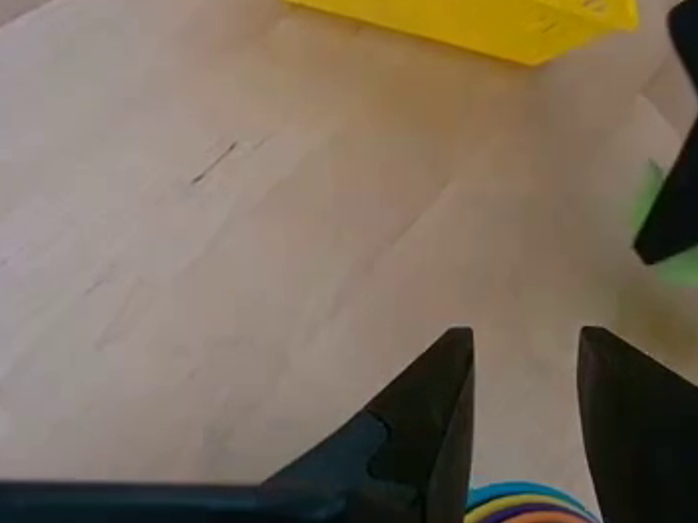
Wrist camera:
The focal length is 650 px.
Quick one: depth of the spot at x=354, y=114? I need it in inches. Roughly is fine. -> roughly 11 inches
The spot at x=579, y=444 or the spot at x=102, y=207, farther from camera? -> the spot at x=579, y=444
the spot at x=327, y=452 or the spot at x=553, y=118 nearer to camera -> the spot at x=327, y=452
